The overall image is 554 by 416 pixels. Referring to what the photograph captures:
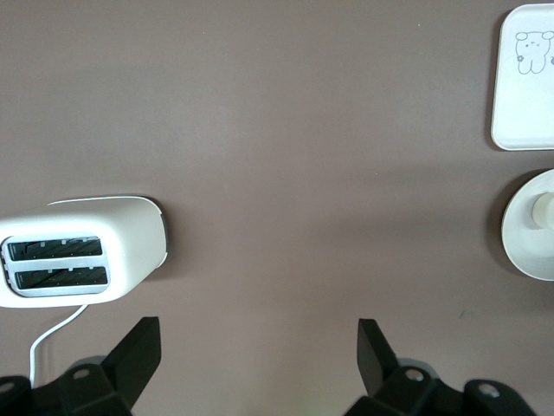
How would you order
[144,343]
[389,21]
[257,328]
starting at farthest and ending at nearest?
1. [257,328]
2. [389,21]
3. [144,343]

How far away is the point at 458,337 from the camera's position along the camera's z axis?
63.6 centimetres

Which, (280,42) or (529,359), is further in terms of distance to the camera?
(529,359)

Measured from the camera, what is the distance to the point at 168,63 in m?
0.55

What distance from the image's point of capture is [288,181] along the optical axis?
1.919 ft

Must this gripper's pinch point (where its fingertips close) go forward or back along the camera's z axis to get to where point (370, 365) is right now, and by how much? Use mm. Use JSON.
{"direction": "back", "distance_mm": 36}

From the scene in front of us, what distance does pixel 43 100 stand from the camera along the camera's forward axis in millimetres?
564

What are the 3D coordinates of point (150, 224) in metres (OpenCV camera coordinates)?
(-0.209, 0.020, 0.539)

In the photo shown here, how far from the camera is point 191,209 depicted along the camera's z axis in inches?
23.49

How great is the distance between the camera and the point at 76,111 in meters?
0.57

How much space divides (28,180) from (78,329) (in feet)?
0.97

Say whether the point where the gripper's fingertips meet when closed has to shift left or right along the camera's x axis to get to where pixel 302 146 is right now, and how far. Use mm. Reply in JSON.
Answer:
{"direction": "right", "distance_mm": 49}

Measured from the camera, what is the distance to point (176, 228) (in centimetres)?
60.4

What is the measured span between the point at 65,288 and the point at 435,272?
1.986 feet

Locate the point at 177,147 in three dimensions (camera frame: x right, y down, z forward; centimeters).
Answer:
(-17.5, -11.0, 57.6)

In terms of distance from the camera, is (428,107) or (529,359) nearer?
(428,107)

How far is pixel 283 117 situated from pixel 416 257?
345 mm

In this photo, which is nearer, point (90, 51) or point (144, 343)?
point (144, 343)

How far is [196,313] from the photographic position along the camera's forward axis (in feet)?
2.08

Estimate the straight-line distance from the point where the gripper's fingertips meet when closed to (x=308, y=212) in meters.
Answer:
0.44

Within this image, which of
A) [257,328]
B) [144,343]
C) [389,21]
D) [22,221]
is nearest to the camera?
[144,343]

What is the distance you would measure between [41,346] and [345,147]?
27.38 inches

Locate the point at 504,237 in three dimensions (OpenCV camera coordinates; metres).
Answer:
(0.392, 0.044, 0.581)

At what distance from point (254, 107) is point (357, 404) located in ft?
1.74

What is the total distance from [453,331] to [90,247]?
64.4 cm

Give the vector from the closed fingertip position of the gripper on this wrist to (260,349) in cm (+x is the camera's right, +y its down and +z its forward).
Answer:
(-2.8, 20.4, 48.3)

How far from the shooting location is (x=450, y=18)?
531mm
